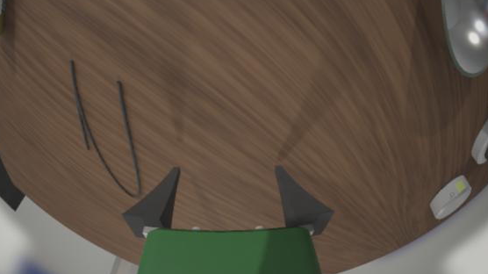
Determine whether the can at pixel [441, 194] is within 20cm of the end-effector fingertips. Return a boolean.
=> False
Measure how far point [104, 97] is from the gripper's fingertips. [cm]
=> ~11.9cm.
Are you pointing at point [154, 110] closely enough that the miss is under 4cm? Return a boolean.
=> False
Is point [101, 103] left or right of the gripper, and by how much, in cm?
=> Left: 10.7cm.
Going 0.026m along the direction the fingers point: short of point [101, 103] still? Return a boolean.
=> False
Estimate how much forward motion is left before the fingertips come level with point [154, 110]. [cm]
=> ~1.0cm.
